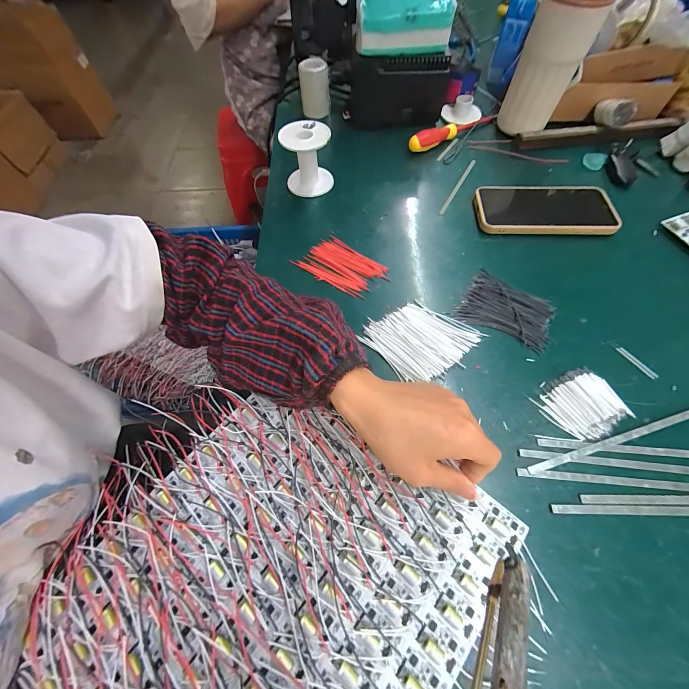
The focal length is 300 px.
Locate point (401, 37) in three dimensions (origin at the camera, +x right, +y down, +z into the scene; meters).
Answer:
(0.077, -0.410, 0.395)

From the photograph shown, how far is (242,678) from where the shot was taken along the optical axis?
7.41 inches

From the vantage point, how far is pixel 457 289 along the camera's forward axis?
13.28 inches

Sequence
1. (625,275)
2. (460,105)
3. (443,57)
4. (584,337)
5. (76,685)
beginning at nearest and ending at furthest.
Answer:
(76,685), (584,337), (625,275), (443,57), (460,105)

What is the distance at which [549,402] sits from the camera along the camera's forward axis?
0.275 metres

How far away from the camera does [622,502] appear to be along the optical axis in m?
0.236

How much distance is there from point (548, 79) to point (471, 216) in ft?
0.671

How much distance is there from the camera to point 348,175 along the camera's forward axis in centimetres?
44.2

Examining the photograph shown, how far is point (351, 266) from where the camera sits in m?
0.356

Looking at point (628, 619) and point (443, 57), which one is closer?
point (628, 619)

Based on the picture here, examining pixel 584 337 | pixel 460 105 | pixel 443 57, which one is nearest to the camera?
pixel 584 337

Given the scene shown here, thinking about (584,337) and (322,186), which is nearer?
(584,337)

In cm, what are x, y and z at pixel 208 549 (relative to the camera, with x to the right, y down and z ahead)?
(-10.1, 15.2, 22.0)

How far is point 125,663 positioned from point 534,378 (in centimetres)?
38.3

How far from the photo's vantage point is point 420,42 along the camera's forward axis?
397mm

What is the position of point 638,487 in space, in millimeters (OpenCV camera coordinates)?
(240, 116, 241)

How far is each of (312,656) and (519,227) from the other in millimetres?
455

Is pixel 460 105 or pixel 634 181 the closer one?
pixel 634 181

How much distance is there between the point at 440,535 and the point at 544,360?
0.194 metres

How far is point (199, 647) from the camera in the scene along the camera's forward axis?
0.647 ft

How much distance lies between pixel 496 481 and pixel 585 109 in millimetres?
576

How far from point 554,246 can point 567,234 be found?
27 millimetres

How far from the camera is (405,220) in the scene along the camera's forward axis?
38.9 cm
